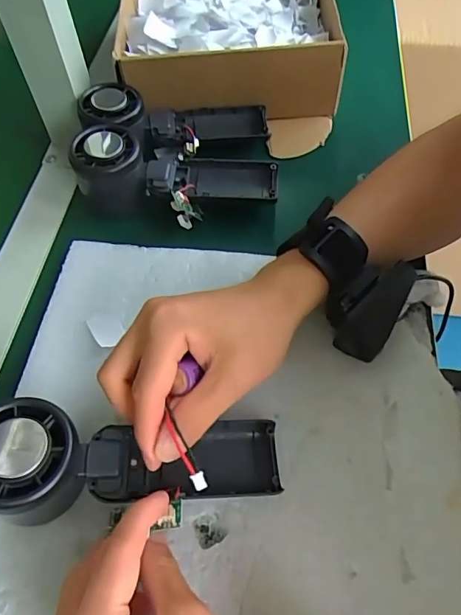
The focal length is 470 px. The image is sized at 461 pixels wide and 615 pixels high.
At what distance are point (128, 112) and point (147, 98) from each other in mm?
61

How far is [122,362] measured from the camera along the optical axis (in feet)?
0.826

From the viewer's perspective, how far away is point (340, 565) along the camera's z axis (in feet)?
0.823

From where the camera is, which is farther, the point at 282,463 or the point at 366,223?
the point at 366,223

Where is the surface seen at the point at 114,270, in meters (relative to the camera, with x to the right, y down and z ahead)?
(-0.088, -0.028, 0.357)

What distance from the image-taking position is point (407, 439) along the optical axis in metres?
0.282

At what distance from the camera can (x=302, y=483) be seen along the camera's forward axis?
0.901 feet

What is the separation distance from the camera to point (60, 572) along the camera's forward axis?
25.1cm

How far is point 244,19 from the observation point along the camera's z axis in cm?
44.2

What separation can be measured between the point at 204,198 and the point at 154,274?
7.7 centimetres

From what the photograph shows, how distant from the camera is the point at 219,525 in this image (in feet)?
0.879

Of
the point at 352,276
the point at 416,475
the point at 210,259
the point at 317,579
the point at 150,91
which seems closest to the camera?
the point at 317,579

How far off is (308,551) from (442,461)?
9.3 cm

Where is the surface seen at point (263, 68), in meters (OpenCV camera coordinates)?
(0.029, -0.209, 0.408)

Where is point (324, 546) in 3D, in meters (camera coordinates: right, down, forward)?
(0.051, 0.130, 0.257)

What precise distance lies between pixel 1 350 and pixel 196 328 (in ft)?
0.549

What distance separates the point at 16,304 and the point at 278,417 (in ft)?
0.677

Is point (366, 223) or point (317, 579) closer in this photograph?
point (317, 579)

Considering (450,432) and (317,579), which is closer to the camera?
(317,579)

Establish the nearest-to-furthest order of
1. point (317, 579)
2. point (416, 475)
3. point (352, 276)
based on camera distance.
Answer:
point (317, 579)
point (416, 475)
point (352, 276)

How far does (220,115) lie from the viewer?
1.413 feet

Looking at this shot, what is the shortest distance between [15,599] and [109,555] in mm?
91

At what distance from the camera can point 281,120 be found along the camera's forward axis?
1.462 ft
